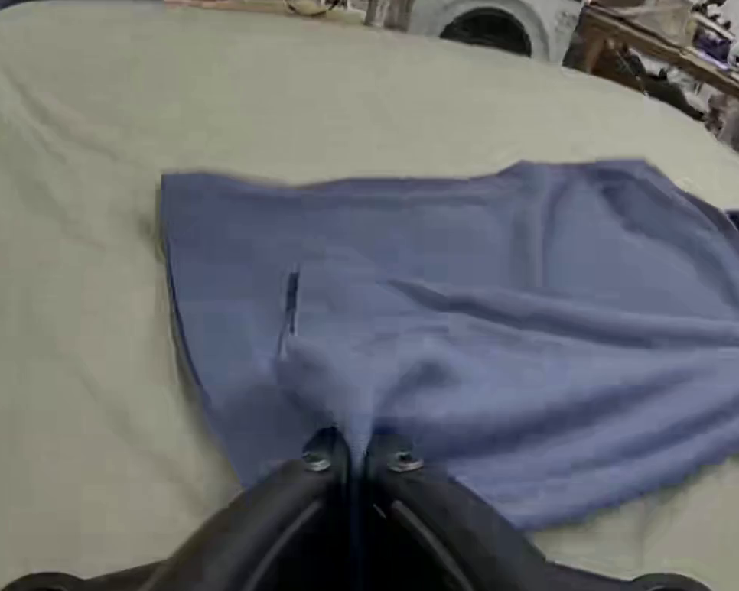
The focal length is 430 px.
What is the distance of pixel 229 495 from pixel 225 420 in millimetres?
31

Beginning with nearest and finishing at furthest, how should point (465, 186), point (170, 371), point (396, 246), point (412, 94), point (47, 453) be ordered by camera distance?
1. point (47, 453)
2. point (170, 371)
3. point (396, 246)
4. point (465, 186)
5. point (412, 94)

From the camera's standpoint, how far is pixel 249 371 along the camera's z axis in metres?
0.176

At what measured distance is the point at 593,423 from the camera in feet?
0.592

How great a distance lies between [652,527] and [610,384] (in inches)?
3.34

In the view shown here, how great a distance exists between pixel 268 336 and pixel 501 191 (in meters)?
0.246

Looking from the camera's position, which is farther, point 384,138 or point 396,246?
point 384,138

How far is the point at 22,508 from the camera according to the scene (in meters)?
0.125

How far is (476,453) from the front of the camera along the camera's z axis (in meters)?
0.163

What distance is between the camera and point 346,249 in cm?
24.5

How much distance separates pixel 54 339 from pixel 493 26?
1506 mm

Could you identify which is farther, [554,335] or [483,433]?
[554,335]

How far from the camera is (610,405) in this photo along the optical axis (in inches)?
7.25

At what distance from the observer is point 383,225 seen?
0.281 meters

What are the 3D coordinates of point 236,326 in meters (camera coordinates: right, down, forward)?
(-0.060, 0.015, 0.192)

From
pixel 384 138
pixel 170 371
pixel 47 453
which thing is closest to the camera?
pixel 47 453

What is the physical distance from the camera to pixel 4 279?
0.629ft

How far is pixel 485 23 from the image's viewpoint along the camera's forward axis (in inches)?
48.00

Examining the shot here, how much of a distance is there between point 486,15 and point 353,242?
1.345 m

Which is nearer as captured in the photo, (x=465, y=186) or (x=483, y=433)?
(x=483, y=433)

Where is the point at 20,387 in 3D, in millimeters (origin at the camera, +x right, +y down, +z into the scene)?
(-160, 48, 158)

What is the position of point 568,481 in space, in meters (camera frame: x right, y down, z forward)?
(0.084, 0.080, 0.164)

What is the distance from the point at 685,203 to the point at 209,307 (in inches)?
18.09
